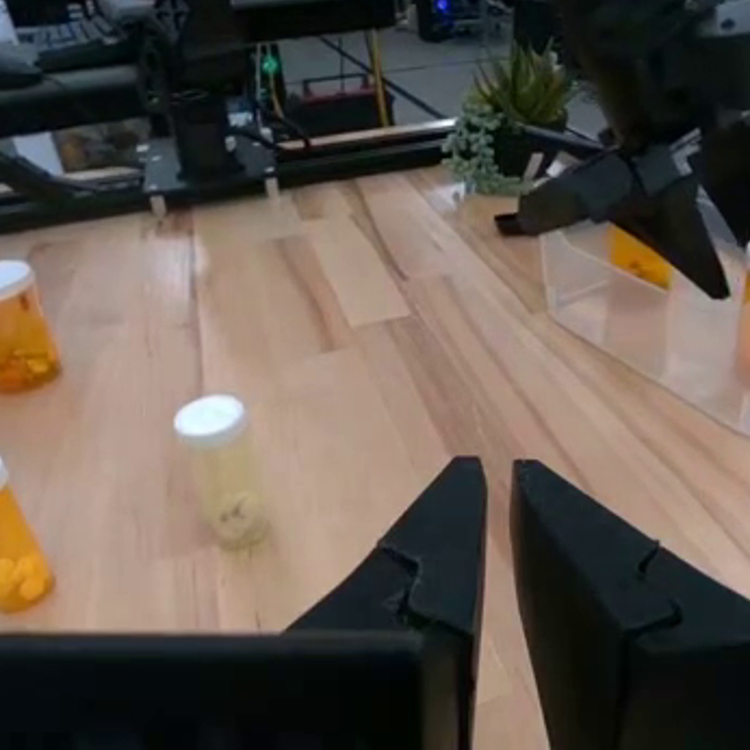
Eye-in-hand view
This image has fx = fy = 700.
Query: Would you mind estimating how wide the small pale bottle at pixel 213,417 is, in inches? Answer in JSON.
Result: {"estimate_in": 1.0}
Query: What is the distance between the camera and the small pale bottle at pixel 213,417, in inches? Answer in JSON.
Result: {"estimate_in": 10.8}
